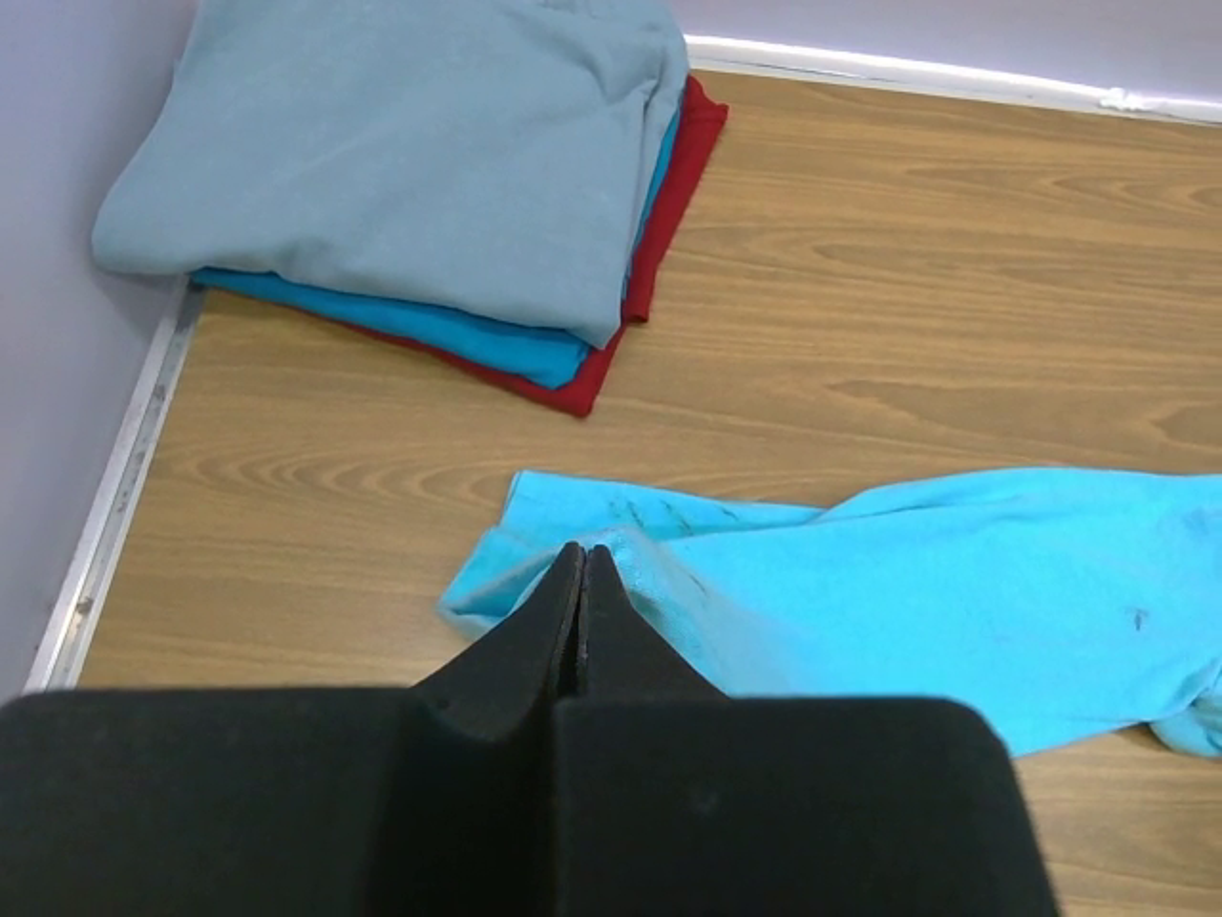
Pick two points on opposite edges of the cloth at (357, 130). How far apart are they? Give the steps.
Physical size ≈ 26.7 cm
Edges: (167, 101), (650, 176)
Size in the image = √((650 - 167)² + (176 - 101)²) = 489 px
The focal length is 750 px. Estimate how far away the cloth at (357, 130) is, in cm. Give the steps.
Distance from the camera = focal length · physical size / size in the image = 750 · 26.7 / 489 = 41.0 cm
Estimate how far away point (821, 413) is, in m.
0.41
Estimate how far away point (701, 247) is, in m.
0.45
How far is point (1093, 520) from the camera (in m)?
0.38
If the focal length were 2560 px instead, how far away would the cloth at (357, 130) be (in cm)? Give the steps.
Distance from the camera = focal length · physical size / size in the image = 2560 · 26.7 / 489 = 139.8 cm
